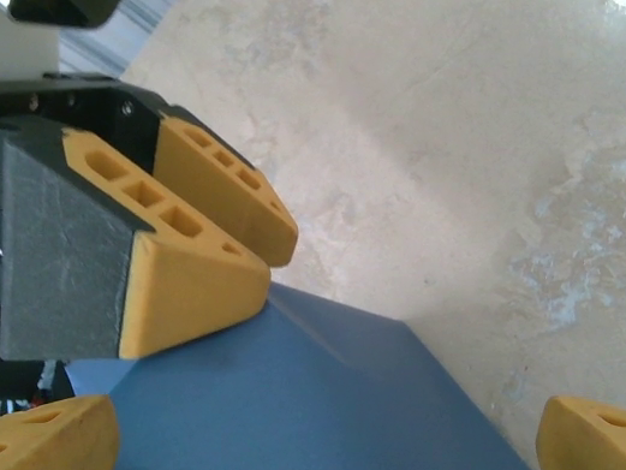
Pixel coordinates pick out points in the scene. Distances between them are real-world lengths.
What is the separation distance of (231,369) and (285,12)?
14.99 inches

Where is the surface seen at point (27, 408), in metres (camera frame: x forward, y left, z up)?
(0.447, 0.271, -0.164)

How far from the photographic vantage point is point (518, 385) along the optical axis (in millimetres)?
218

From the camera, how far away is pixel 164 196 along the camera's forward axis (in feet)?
0.405

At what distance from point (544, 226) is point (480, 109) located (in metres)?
0.083

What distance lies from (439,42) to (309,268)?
17.1cm

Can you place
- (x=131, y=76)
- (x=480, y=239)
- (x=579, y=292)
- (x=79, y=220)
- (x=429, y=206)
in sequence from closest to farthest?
(x=79, y=220)
(x=579, y=292)
(x=480, y=239)
(x=429, y=206)
(x=131, y=76)

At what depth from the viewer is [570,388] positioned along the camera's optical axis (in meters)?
0.205

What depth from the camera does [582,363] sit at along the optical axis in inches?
8.09

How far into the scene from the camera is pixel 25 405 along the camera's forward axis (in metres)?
0.447

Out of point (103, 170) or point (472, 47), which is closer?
point (103, 170)

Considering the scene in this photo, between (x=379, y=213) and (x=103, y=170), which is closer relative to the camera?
(x=103, y=170)

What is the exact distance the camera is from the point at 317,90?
0.366 m

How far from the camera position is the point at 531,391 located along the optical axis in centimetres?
21.4

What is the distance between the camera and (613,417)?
7.9 centimetres

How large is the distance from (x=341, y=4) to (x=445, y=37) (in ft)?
0.367

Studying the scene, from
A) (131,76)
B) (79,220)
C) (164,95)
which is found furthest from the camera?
(131,76)

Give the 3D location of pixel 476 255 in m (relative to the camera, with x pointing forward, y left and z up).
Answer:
(0.250, -0.087, -0.011)

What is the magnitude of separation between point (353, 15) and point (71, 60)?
1.343ft

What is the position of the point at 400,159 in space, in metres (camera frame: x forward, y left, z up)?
(0.299, -0.056, 0.048)

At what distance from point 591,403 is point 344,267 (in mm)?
217

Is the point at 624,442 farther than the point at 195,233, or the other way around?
the point at 195,233

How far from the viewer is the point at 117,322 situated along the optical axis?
0.368 feet
